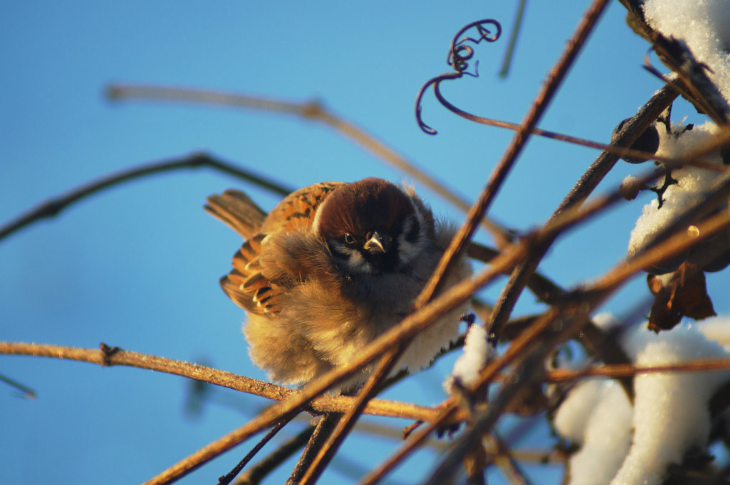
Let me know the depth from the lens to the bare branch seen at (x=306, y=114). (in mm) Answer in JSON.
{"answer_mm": 227}
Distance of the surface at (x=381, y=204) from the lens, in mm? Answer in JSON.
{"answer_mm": 256}
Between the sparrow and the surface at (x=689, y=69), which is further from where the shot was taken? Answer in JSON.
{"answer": "sparrow"}
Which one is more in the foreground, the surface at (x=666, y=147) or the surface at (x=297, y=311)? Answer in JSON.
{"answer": "surface at (x=666, y=147)"}
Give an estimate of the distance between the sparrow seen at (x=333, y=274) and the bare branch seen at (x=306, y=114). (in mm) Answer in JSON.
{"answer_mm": 52}
